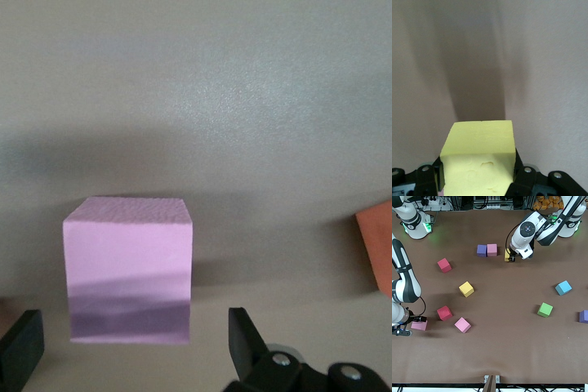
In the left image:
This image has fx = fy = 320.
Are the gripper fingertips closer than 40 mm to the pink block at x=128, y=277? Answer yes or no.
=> yes
